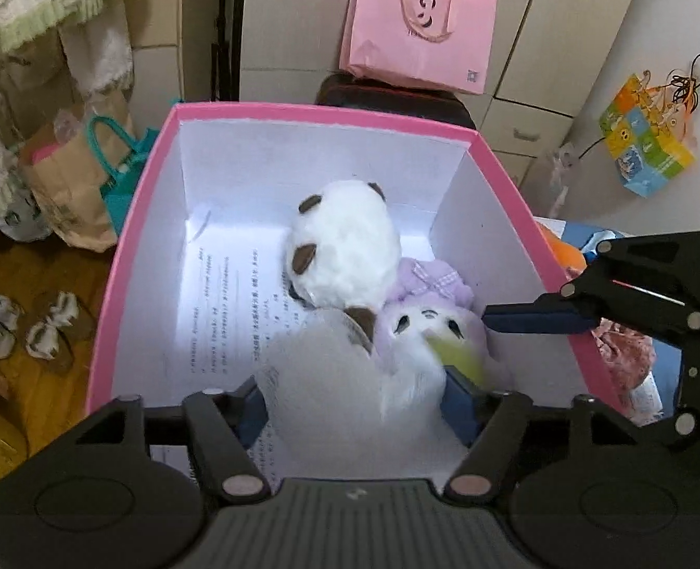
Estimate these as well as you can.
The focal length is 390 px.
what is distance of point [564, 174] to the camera About 1.087 m
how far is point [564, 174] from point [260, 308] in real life About 1.185 m
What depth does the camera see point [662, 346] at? About 0.308 m
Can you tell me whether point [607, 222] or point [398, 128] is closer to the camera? Point [398, 128]
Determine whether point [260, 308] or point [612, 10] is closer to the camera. Point [260, 308]
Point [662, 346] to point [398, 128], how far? About 0.350 m
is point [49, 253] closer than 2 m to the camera Yes
